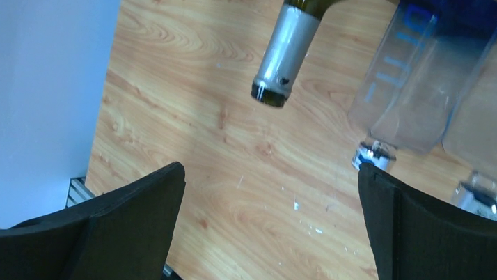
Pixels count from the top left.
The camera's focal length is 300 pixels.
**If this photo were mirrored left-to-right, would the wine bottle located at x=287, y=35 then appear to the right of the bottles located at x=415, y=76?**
Yes

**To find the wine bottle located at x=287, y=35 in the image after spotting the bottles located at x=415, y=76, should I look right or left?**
Left

